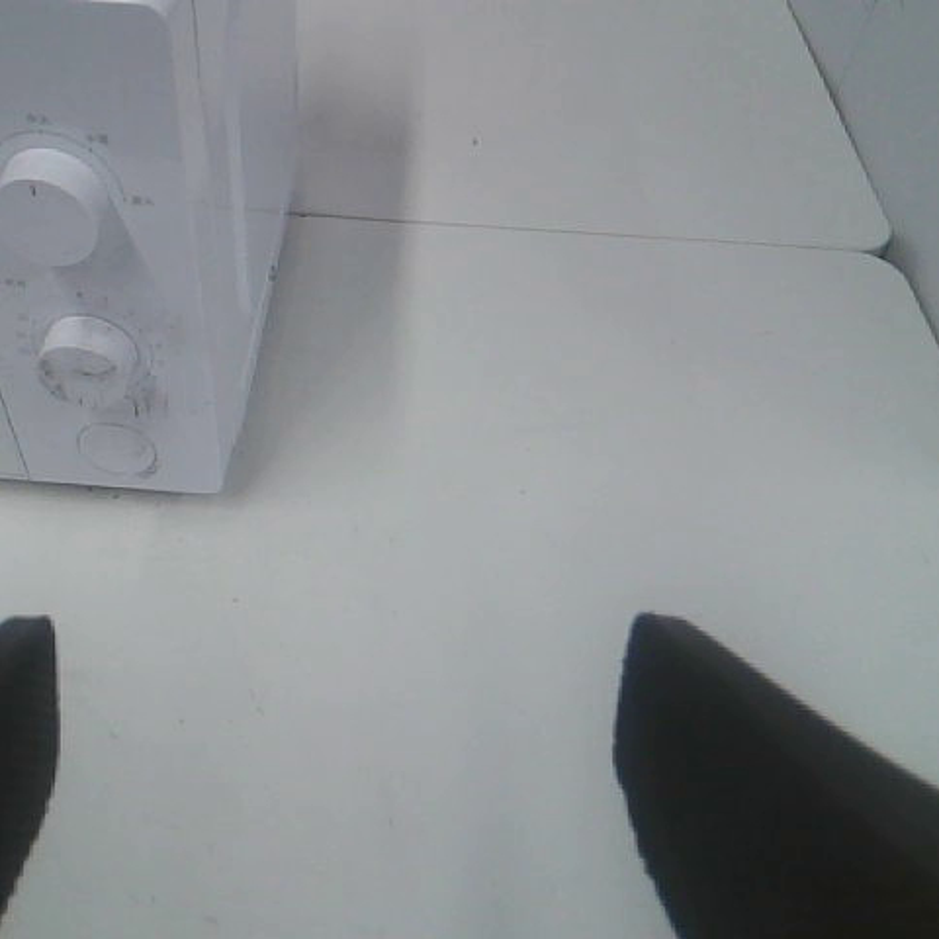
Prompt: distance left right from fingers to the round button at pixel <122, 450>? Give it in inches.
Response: Left by 3.7 inches.

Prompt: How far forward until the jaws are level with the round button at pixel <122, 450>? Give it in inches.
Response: 12.3 inches.

